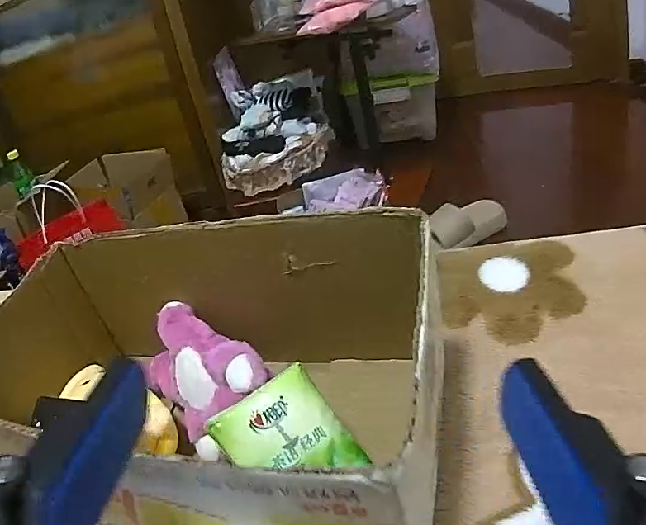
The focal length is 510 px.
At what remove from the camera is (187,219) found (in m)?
1.302

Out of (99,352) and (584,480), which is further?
(99,352)

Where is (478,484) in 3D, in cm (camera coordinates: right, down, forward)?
(7.8, 11.3, 23.2)

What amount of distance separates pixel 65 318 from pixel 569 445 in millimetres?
323

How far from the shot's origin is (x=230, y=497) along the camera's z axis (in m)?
0.168

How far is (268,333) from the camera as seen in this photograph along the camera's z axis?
0.316 m

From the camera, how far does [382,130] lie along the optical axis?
1.507 metres

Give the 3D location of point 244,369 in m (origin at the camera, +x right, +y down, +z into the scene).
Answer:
(-0.040, 0.054, 0.252)

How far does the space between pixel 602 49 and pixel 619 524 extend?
207.6cm

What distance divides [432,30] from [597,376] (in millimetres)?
1320

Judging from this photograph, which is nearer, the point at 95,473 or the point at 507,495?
the point at 95,473

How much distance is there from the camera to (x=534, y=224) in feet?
3.775

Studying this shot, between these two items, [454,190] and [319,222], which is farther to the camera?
[454,190]

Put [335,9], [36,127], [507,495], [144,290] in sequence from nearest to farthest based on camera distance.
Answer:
1. [507,495]
2. [144,290]
3. [335,9]
4. [36,127]

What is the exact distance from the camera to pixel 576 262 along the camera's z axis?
335mm

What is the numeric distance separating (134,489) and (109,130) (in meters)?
1.409

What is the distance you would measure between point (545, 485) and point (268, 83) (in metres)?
1.365

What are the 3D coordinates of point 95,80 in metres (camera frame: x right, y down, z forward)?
(-0.666, -0.521, 1.312)

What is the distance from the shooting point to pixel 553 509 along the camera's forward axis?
0.248ft

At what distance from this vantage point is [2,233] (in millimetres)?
997

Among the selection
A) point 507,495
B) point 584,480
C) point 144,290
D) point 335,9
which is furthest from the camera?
point 335,9

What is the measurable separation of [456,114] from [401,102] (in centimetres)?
36.3

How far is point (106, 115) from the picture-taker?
53.81 inches
